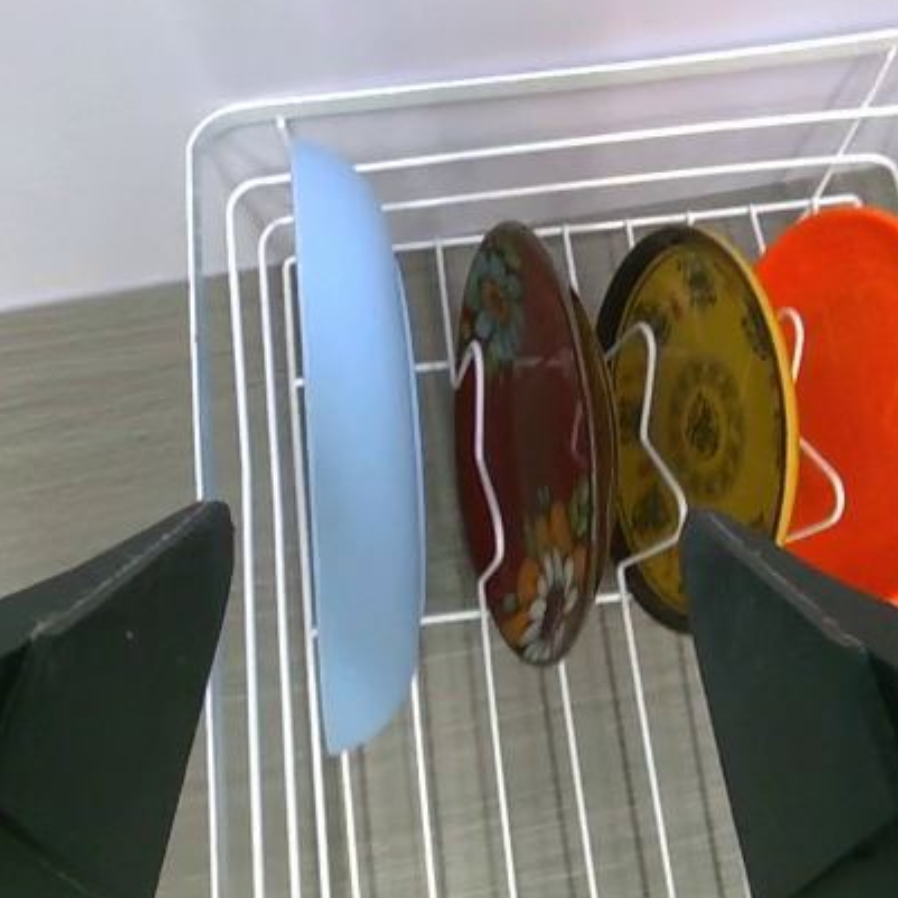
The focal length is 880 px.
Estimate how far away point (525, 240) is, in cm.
30.3
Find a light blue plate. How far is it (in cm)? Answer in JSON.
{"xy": [361, 401], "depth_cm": 21.2}
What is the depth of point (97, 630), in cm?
9.3
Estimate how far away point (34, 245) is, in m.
0.381
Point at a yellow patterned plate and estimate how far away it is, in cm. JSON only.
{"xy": [724, 404], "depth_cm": 31.2}
